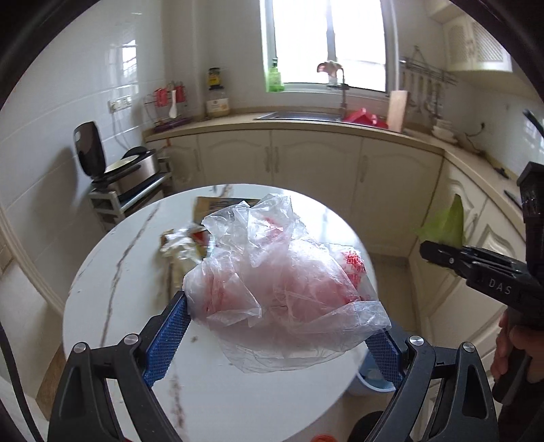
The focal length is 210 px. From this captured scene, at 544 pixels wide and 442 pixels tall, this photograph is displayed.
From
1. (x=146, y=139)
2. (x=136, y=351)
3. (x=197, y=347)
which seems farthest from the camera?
(x=146, y=139)

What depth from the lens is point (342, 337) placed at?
0.276 feet

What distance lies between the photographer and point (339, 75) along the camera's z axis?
1044 millimetres

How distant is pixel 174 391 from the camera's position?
19.0 cm

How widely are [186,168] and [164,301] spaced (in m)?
1.15

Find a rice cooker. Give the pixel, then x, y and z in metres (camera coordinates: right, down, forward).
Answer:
(129, 170), at (-0.710, -0.341, 0.853)

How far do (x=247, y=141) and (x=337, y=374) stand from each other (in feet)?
3.57

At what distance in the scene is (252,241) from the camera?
4.31 inches

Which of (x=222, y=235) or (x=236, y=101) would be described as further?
(x=236, y=101)

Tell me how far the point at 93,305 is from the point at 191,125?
1235 mm

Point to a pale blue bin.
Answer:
(374,374)

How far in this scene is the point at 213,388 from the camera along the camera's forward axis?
19.7 cm

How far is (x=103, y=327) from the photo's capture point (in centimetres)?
24.8

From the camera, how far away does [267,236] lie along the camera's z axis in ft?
0.36

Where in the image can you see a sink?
(299, 117)

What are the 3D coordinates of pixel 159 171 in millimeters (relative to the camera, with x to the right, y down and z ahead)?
(-653, -387, 1064)

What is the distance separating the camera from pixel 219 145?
1.10 m

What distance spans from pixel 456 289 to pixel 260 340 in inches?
32.61

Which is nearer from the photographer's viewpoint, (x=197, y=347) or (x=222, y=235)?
(x=222, y=235)

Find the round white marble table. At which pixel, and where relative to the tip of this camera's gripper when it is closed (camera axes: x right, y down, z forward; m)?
(112, 279), offset (-0.312, 0.040, 0.199)

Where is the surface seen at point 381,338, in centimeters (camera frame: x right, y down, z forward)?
(4.8, 4.4, 8.2)
